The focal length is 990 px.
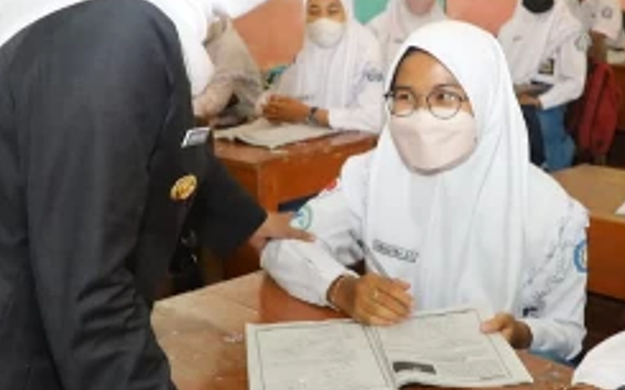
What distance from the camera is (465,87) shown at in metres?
1.89

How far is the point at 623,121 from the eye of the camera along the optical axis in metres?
5.32

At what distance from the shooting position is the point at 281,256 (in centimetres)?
179

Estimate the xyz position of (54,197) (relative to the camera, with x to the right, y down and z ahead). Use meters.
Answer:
(-0.23, 0.00, 0.89)

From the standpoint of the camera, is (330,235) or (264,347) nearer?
(264,347)

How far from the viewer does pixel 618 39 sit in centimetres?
579

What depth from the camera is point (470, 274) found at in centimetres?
191

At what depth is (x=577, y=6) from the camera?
19.9ft

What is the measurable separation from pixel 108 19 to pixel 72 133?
108 millimetres

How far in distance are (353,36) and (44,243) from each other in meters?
3.64

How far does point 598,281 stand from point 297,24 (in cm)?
333

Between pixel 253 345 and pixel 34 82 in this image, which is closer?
pixel 34 82

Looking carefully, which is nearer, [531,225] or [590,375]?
[590,375]

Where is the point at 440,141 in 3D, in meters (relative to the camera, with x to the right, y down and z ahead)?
(0.24, -0.10, 1.88)

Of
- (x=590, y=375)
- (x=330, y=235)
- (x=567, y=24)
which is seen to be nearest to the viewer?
(x=590, y=375)

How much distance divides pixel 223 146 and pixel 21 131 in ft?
8.28

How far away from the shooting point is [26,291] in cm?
98

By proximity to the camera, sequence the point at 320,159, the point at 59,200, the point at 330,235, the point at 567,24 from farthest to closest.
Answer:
the point at 567,24, the point at 320,159, the point at 330,235, the point at 59,200

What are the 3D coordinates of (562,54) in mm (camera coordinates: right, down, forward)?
(1268, -711, 4931)

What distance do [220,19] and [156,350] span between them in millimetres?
380

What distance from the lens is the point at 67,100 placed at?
2.88ft

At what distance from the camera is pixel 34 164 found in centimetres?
90

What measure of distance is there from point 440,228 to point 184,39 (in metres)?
1.06
